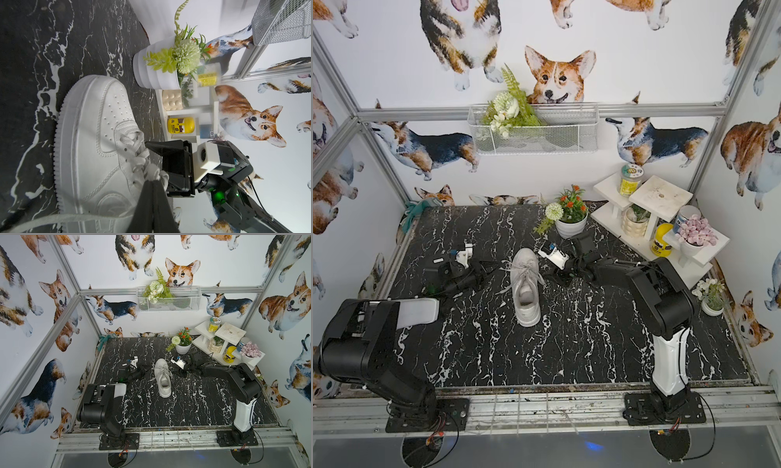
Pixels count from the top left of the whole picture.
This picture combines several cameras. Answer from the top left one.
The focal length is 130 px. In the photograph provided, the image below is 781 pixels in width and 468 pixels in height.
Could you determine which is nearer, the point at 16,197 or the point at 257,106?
the point at 16,197

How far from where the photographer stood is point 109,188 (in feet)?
0.461

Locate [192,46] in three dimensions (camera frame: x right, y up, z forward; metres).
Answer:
(0.073, 0.131, 0.258)

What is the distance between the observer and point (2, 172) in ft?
0.345

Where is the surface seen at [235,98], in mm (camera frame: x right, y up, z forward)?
(476, 103, 780)

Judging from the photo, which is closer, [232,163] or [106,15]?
[232,163]

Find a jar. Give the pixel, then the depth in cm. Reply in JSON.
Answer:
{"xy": [207, 77], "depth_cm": 50.1}

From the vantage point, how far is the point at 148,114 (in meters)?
0.439

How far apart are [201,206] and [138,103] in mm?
693

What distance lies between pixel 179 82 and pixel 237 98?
0.585 metres

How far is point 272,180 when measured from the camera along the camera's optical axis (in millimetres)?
659

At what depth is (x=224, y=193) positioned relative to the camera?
315mm

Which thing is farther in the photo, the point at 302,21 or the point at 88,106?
the point at 302,21

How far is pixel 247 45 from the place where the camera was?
1.833 ft

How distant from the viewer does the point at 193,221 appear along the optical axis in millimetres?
736

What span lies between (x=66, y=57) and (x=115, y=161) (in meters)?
0.136

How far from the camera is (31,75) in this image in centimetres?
12.6

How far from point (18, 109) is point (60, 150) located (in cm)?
5.0
